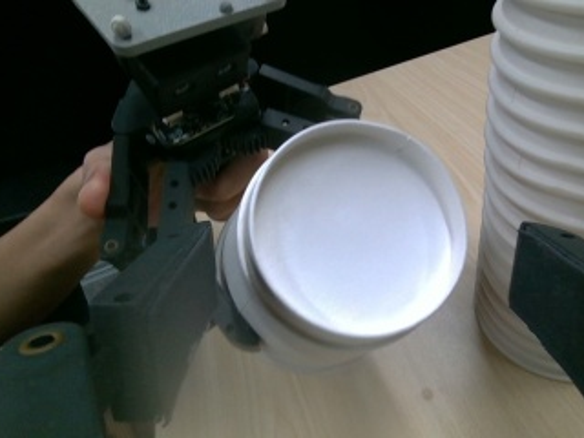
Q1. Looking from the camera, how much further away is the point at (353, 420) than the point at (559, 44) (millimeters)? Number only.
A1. 106

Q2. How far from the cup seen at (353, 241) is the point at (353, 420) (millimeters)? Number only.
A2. 146

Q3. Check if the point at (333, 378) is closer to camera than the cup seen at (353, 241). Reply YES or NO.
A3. NO

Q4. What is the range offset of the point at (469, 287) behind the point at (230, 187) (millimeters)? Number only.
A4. 42

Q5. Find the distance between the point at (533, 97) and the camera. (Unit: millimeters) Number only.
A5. 120

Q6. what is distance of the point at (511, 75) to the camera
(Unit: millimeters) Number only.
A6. 124

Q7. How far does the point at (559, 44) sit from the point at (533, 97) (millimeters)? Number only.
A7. 19

